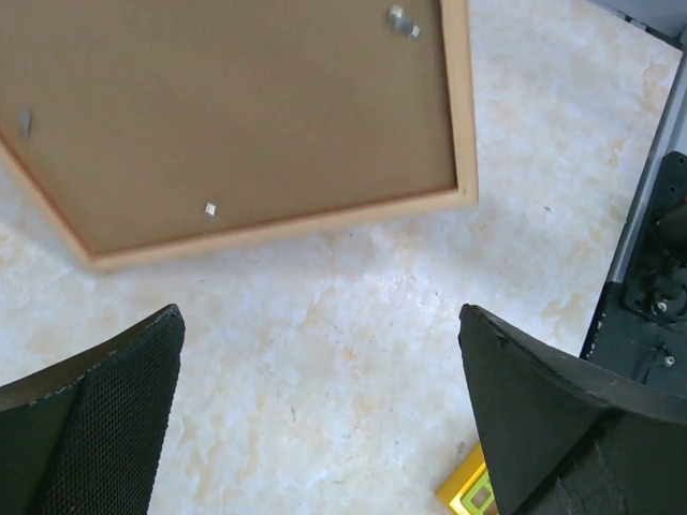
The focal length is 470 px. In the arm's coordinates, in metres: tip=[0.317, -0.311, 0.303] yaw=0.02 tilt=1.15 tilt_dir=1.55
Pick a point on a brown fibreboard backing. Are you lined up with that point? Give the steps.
Brown fibreboard backing: pixel (257, 106)
Where the gripper would land if it went straight down: (292, 364)
Error right in the image ≈ -0.034 m
Error up in the image ≈ 0.166 m
Image right, in the arm's axes = (cos(yaw), sin(yaw)) = (cos(0.02), sin(0.02)) = (1.000, 0.020)
Image up, in the arm's axes = (-sin(yaw), cos(yaw)) = (-0.020, 1.000)
Move = error right × image right + error up × image up = -0.034 × (1.000, 0.020) + 0.166 × (-0.020, 1.000) = (-0.037, 0.165) m
Goal = tip + move = (0.317, -0.311) + (-0.037, 0.165) = (0.280, -0.146) m
Distance to move = √((-0.037)² + 0.165²) = 0.169 m
Lined up (within 0.02 m)? 0.169 ≥ 0.02, so no
